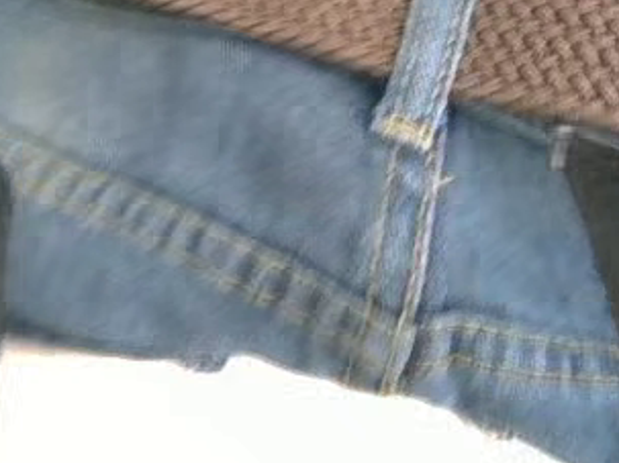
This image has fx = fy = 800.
how far away is the point at column 62, row 13 from the camera in this shot
Report lengths in cm. Number only. 15.3
How far away does the point at column 393, row 215 sit from the point where this was shot? Report lengths in cm. Number only. 16.1
How far off is the point at column 178, row 204 from whoever took this picture? Report lengths in cm. Number only. 16.5
I want to know how far the point at column 52, row 213 is from the camera. Report lengths in cm. Number only. 16.3
Let me know the depth of the point at column 129, row 176. Report lengths in cm. Number only. 16.0
Give me the range from the camera to the point at column 45, row 125. Report lengths in cm. Number only. 14.9
